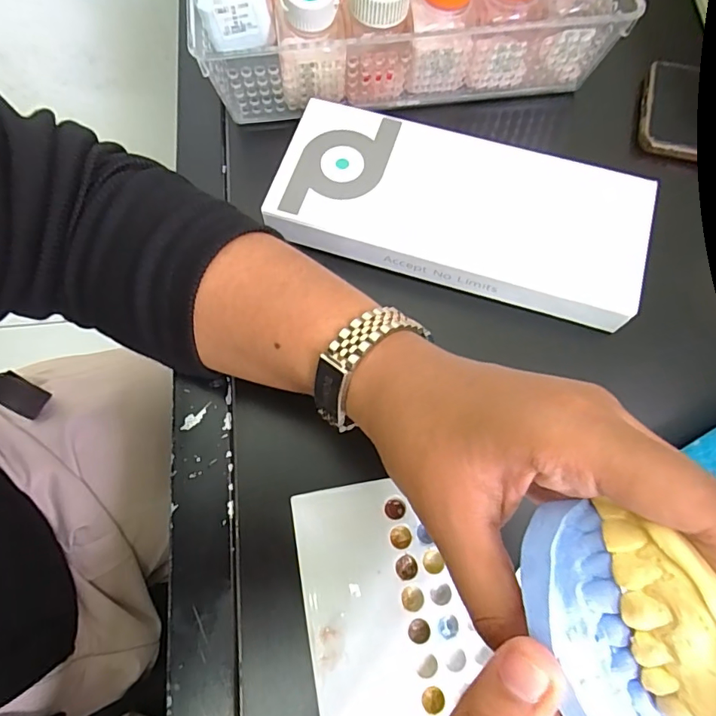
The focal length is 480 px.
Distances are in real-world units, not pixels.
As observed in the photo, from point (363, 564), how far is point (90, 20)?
0.591 m

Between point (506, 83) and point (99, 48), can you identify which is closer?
point (506, 83)

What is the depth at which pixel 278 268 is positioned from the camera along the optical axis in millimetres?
202

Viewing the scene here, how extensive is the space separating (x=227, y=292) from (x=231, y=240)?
0.026 meters

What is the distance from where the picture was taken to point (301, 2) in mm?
263

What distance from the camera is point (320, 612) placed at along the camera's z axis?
0.742 ft

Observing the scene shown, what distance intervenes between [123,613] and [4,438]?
16.2 cm

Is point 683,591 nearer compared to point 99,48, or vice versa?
point 683,591

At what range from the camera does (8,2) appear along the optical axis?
18.18 inches

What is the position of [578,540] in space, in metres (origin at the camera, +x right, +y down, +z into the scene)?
(0.059, 0.049, 0.129)

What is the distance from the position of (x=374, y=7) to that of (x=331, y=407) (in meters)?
0.233

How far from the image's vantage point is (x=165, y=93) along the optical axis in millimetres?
582

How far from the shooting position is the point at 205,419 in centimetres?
26.2

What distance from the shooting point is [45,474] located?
1.148 ft

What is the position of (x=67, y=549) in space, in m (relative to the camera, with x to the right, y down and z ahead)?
(-0.217, 0.143, 0.356)

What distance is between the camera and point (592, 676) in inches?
4.60

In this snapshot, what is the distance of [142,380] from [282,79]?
0.259 meters

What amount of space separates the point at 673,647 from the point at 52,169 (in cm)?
28.6

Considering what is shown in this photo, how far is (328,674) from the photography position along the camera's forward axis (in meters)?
0.214

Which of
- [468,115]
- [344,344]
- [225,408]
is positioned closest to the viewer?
[344,344]

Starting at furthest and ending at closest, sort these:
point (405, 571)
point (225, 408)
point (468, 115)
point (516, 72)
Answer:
point (468, 115), point (516, 72), point (225, 408), point (405, 571)

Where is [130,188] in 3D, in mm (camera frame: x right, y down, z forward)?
(-110, -81, 229)

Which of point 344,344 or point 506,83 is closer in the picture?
point 344,344
